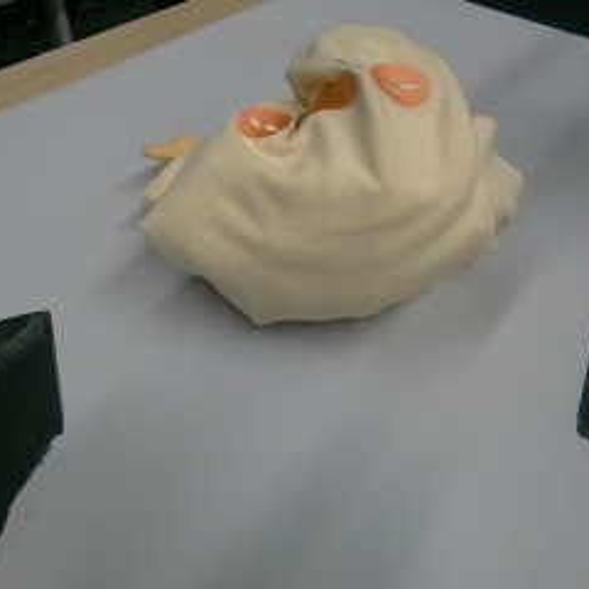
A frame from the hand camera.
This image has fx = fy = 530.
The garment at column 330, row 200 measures 136 millimeters across.
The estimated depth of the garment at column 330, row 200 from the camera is 213 millimeters.
